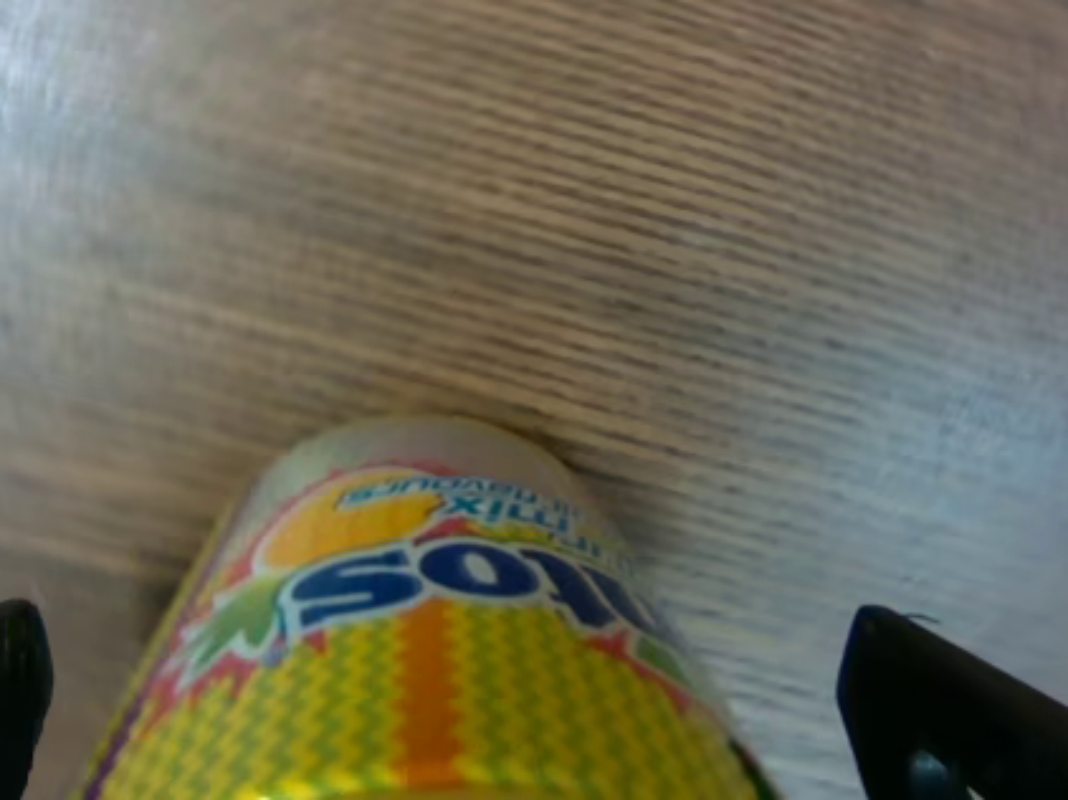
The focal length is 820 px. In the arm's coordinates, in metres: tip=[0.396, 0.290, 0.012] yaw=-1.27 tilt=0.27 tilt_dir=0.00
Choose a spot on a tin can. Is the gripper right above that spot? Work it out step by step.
Tin can: pixel (416, 646)
Where the gripper would land: (432, 555)
Error right in the picture ≈ -0.005 m
Error up in the picture ≈ 0.017 m (as if seen from straight overhead; perspective puts the point's pixel below the landing spot)
Picture right, in the arm's axes = (cos(yaw), sin(yaw)) = (cos(-1.27), sin(-1.27)) = (0.296, -0.955)
Picture up, in the arm's axes = (-sin(yaw), cos(yaw)) = (0.955, 0.296)
Move = error right × picture right + error up × picture up = -0.005 × (0.296, -0.955) + 0.017 × (0.955, 0.296) = (0.015, 0.010) m
Goal = tip + move = (0.396, 0.290) + (0.015, 0.010) = (0.411, 0.300) m
Length of the move = √(0.015² + 0.010²) = 0.018 m
Lined up (within 0.02 m)? 0.018 < 0.02, so yes
